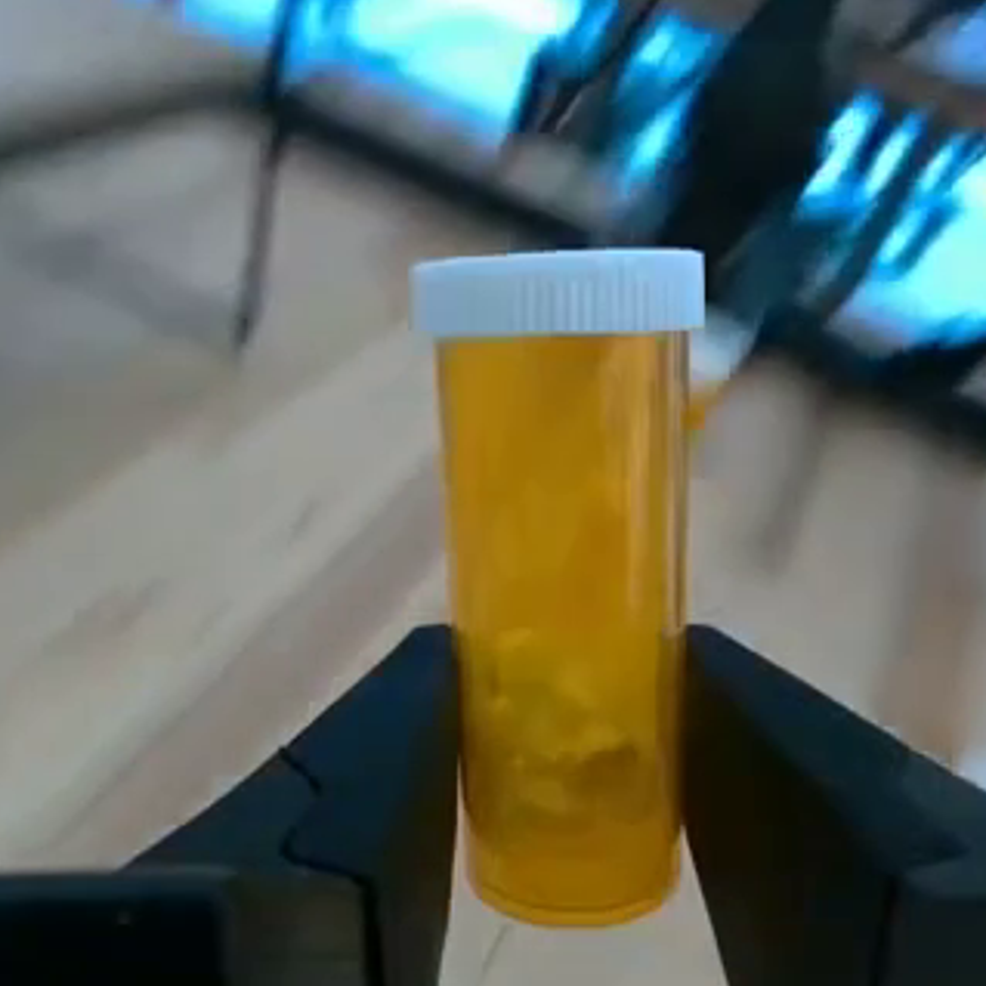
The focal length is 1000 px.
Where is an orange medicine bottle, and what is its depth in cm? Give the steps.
Pixel: (557, 326)
Opposite edges: (556, 256), (586, 923)
Span in the image = sqrt((586 - 556)**2 + (923 - 256)**2) = 668 px
Real span ~ 6.3 cm
Distance from the camera = focal length * real span / span in the image = 1000 * 6.3 / 668 = 9.4 cm
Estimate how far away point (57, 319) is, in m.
0.474
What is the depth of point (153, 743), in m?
0.313
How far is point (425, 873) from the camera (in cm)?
7.8
